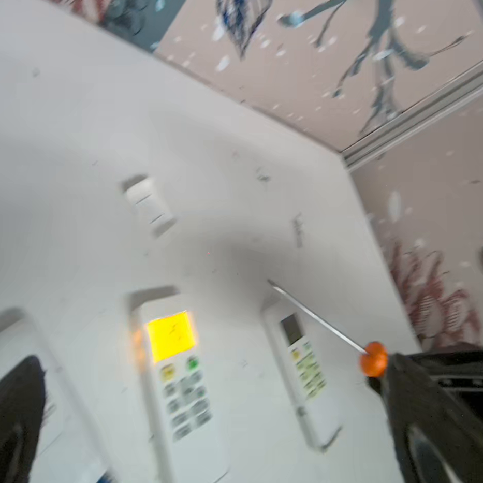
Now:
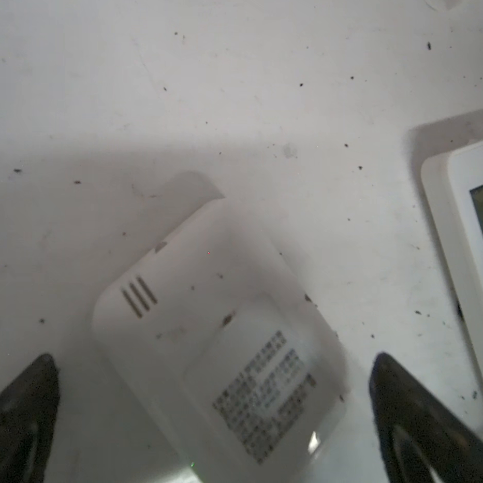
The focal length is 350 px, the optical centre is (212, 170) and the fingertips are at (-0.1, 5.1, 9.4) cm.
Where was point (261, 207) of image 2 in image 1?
[46, 327]
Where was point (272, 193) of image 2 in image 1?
[53, 320]
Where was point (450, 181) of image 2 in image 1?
[139, 317]
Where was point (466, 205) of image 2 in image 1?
[146, 329]
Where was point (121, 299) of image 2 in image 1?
out of view
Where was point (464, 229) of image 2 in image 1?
[144, 340]
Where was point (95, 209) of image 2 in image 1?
out of view
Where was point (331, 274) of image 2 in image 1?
[78, 362]
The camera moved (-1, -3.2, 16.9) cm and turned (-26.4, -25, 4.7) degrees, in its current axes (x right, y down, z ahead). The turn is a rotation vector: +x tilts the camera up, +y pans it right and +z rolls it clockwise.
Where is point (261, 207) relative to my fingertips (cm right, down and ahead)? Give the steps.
In image 1: (46, 327)
Lens distortion: small, but non-square pixels can throw off triangulation
Depth by eye ≈ 11.9 cm
Right of the camera = (x - centre x) * depth / focal length = (261 - 212) * 11.9 / 350 = 1.7 cm
Down from the camera = (y - centre y) * depth / focal length = (207 - 170) * 11.9 / 350 = 1.3 cm
From the fingertips = (right, down, depth) - fingertips = (1.7, 1.3, 11.9) - (-0.1, 5.1, 9.4) = (1.8, -3.8, 2.5) cm
If I closed now, would that point be between the fingertips? no
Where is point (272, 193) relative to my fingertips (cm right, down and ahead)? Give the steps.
In image 1: (53, 320)
Lens distortion: small, but non-square pixels can throw off triangulation
Depth by eye ≈ 12.1 cm
Right of the camera = (x - centre x) * depth / focal length = (272 - 212) * 12.1 / 350 = 2.1 cm
Down from the camera = (y - centre y) * depth / focal length = (193 - 170) * 12.1 / 350 = 0.8 cm
From the fingertips = (right, down, depth) - fingertips = (2.1, 0.8, 12.1) - (-0.1, 5.1, 9.4) = (2.2, -4.3, 2.7) cm
If I closed now, would that point be between the fingertips? no
